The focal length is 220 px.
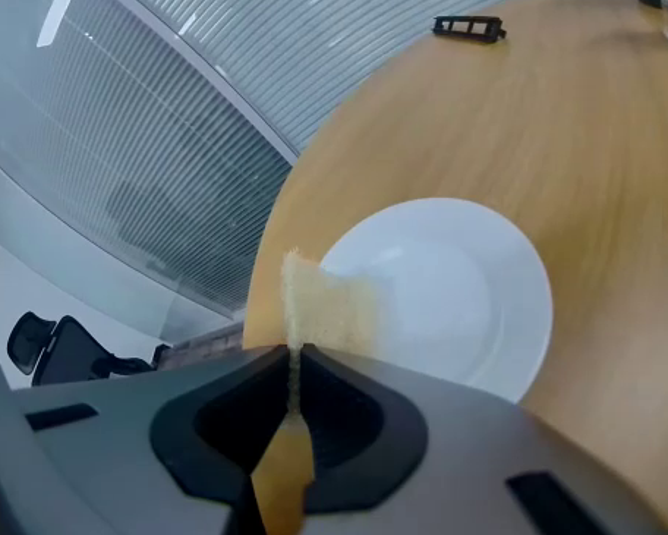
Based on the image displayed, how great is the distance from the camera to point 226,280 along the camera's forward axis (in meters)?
1.116

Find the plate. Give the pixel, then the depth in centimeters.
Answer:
[456, 292], 11.7 centimeters

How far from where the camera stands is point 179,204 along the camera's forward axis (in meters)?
0.703

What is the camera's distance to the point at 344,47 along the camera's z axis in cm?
39.9

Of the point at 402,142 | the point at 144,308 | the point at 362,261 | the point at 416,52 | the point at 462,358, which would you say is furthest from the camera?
the point at 144,308

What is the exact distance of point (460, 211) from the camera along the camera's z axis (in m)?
0.132

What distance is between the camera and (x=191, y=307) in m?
1.300

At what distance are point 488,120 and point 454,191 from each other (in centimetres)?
8.9

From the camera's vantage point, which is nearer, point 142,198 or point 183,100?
point 183,100

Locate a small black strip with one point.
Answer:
(470, 27)

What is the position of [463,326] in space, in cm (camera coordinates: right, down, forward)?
(6.6, 3.1, 10.7)

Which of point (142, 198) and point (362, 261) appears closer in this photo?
point (362, 261)

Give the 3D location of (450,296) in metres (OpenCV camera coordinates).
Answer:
(0.064, 0.017, 0.118)

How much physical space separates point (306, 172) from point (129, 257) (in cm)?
118.9

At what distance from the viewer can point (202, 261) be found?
97.9 cm

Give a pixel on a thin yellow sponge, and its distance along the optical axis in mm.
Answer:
[327, 304], 131 mm

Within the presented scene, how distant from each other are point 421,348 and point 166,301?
161.2cm

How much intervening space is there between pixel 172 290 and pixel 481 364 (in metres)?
1.482

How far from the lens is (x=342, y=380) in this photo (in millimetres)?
81

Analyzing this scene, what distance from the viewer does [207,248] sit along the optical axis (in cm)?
91.0
